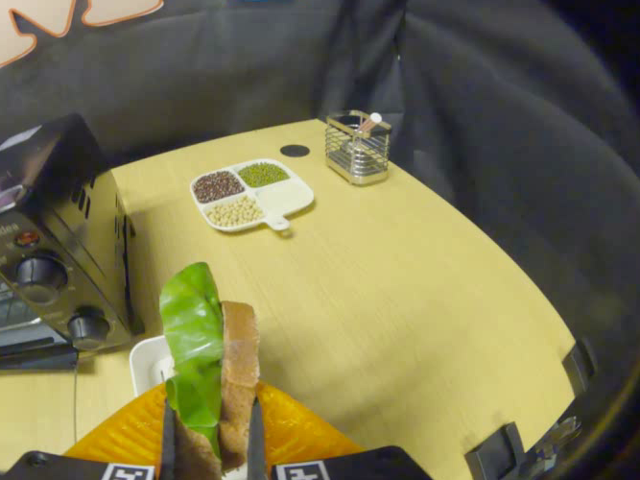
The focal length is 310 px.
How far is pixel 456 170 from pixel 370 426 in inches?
28.70

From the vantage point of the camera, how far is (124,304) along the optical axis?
0.23 metres

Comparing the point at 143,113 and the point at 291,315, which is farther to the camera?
the point at 143,113

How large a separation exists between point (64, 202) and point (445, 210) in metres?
0.45

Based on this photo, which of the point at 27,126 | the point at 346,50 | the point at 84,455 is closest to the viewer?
the point at 84,455

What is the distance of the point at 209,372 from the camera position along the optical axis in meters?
0.10

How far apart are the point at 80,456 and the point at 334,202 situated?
40.5cm

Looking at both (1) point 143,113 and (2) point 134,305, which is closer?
(2) point 134,305

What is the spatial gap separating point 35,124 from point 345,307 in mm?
657

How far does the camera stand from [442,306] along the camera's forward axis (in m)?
0.31

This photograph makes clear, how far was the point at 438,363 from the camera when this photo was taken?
26.7 centimetres

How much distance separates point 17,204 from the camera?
0.11 meters

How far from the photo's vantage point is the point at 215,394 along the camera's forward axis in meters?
0.10

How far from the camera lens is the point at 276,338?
0.27 m

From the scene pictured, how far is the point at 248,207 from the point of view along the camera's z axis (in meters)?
0.39

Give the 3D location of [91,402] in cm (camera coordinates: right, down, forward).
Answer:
(-18.2, 16.4, 18.1)

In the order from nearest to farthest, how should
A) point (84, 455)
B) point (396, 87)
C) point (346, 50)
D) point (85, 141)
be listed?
point (84, 455) < point (85, 141) < point (346, 50) < point (396, 87)

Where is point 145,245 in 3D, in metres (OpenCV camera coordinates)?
(-0.208, 0.006, 0.336)

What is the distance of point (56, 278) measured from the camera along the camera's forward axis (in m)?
0.14

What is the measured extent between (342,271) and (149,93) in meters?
0.51

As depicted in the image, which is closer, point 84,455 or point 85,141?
point 84,455

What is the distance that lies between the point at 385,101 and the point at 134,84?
0.61m

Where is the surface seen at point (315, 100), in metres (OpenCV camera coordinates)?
(0.013, -0.367, 0.670)
